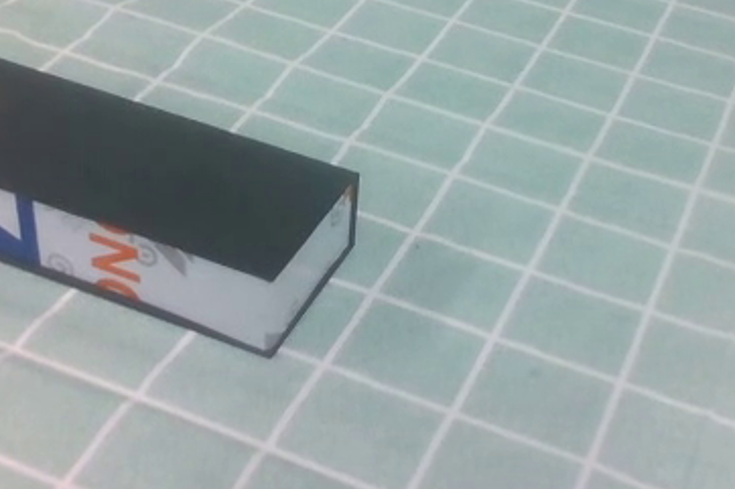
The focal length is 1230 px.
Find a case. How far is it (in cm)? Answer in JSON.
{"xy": [110, 197], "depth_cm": 44.8}
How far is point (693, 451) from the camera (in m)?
0.427
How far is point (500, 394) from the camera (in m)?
0.439
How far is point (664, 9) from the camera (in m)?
0.689
